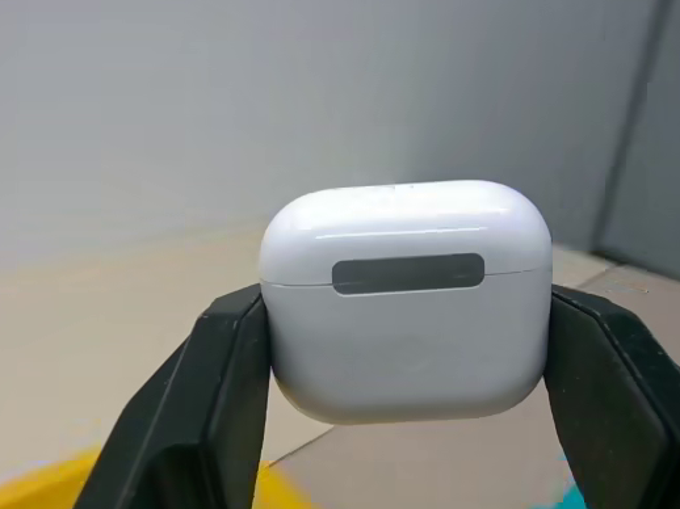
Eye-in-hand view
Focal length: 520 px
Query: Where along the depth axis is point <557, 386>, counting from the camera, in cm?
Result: 8.6 centimeters.
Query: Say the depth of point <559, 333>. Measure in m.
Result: The camera is 0.085 meters from point <559, 333>.
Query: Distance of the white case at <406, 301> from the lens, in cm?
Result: Approximately 8.3 centimeters.
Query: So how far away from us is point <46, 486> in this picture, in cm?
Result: 20.2 centimeters.
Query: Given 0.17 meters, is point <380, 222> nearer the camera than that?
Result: yes
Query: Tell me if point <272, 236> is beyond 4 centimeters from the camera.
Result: yes
